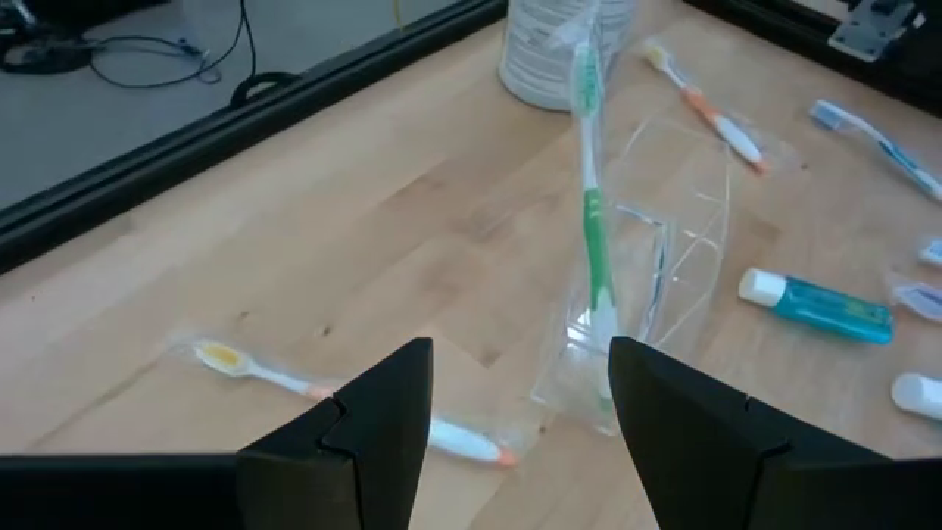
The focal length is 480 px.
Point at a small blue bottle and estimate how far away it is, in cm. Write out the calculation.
Position in the image: (802, 302)
Edges: (812, 324), (822, 287)
Span in the image = √((822 - 812)² + (324 - 287)²) = 38 px
Real span ≈ 2.6 cm
Distance from the camera = focal length × real span / span in the image = 480 × 2.6 / 38 = 32.8 cm
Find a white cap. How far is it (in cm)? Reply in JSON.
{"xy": [763, 284], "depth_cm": 31.5}
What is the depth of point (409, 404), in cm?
8.4
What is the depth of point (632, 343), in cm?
9.9
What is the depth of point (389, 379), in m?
0.082
